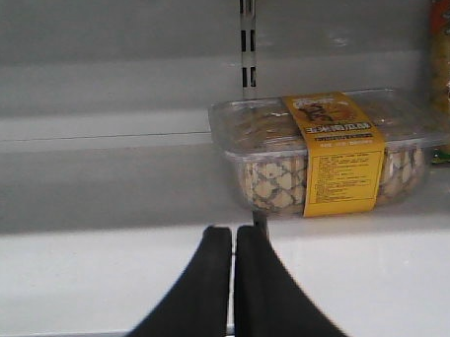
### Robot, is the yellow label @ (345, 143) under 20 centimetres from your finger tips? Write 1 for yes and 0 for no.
0

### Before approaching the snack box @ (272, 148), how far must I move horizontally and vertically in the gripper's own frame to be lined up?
right 3.9 centimetres, down 10.4 centimetres

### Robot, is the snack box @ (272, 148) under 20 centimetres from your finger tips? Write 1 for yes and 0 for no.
0

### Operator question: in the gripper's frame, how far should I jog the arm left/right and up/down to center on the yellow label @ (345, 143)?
right 10.7 centimetres, down 9.8 centimetres

